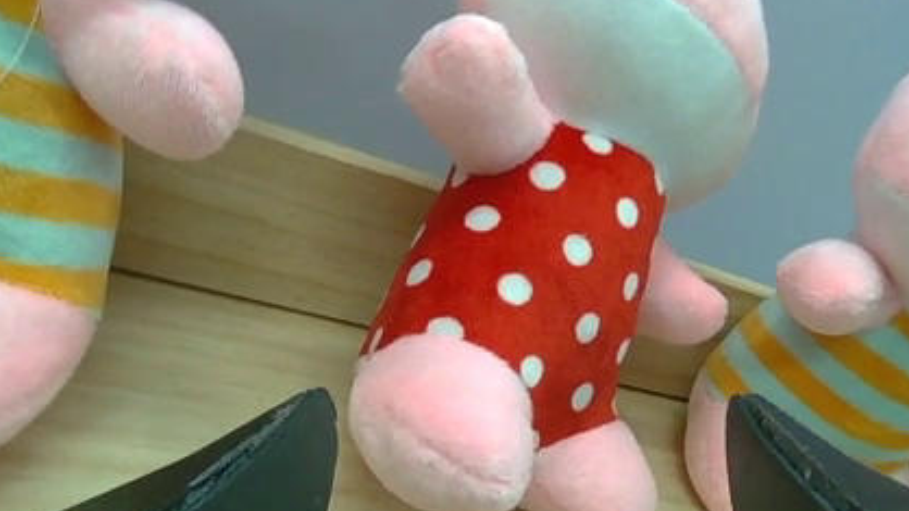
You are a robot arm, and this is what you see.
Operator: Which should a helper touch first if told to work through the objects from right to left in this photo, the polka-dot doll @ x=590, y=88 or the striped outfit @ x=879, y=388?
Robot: The striped outfit
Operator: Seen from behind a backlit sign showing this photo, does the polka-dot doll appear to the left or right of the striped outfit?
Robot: Right
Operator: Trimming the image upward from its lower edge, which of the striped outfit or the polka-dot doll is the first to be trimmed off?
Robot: The striped outfit
